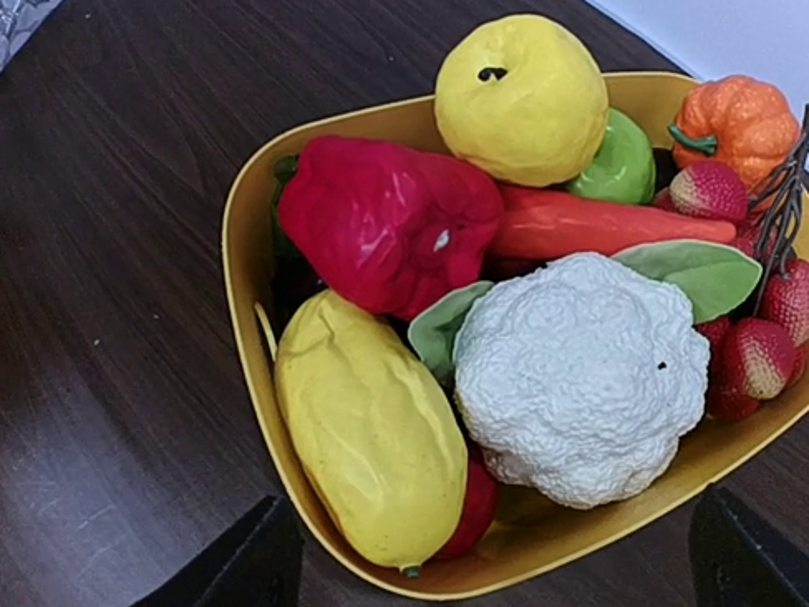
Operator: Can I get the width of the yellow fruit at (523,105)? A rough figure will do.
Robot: 8 centimetres
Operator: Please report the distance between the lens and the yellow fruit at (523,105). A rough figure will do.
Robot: 21 centimetres
